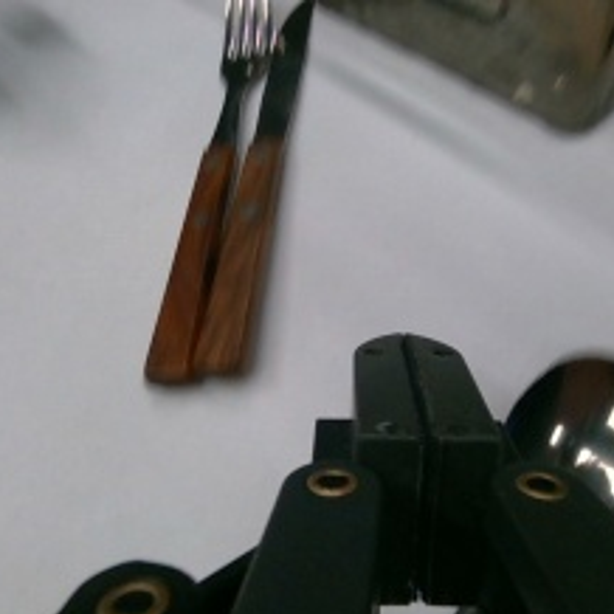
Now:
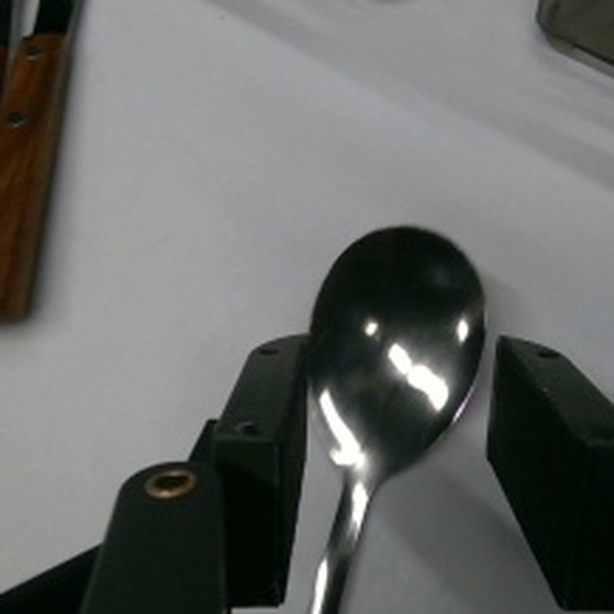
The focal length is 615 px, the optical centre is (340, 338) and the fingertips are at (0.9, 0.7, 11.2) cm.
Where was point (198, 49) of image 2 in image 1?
[392, 166]
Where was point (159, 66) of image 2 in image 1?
[358, 176]
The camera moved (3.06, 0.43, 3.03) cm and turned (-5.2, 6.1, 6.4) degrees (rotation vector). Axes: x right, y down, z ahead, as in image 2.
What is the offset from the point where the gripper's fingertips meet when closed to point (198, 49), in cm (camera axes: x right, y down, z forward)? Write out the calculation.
Match in image 1: (392, 166)
Lens distortion: small
With the camera's turn undone = (392, 166) rotated by (5.2, -6.1, -6.4) degrees = (304, 103)
Shift in x = 304 - 198 = 106 px
Pixels from centre = 304 - 340 = -36 px
Depth = (focal length × move right - pixels from centre × move ahead) / shift = (615 × 3.06 - (-36) × 3.03) / 106 = (1881.9 - (-109.08)) / 106 = 1990.98 / 106 = 18.8 cm
Right of the camera = (x - centre x) × depth / focal length = (198 - 340) × 18.8 / 615 = -4.3 cm
Down from the camera = (y - centre y) × depth / focal length = (49 - 338) × 18.8 / 615 = -8.8 cm
From the fingertips = (right, down, depth) - fingertips = (-4.3, -8.8, 18.8) - (0.9, 0.7, 11.2) = (-5.2, -9.5, 7.6) cm
Between the fingers? no
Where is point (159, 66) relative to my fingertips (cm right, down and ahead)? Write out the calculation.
Match in image 1: (358, 176)
Lens distortion: small
With the camera's turn undone = (358, 176) rotated by (5.2, -6.1, -6.4) degrees = (270, 117)
Shift in x = 270 - 159 = 111 px
Pixels from centre = 270 - 340 = -70 px
Depth = (focal length × move right - pixels from centre × move ahead) / shift = (615 × 3.06 - (-70) × 3.03) / 111 = (1881.9 - (-212.1)) / 111 = 2094 / 111 = 18.9 cm
Right of the camera = (x - centre x) × depth / focal length = (159 - 340) × 18.9 / 615 = -5.6 cm
Down from the camera = (y - centre y) × depth / focal length = (66 - 338) × 18.9 / 615 = -8.4 cm
From the fingertips = (right, down, depth) - fingertips = (-5.6, -8.4, 18.9) - (0.9, 0.7, 11.2) = (-6.5, -9.1, 7.7) cm
Between the fingers? no
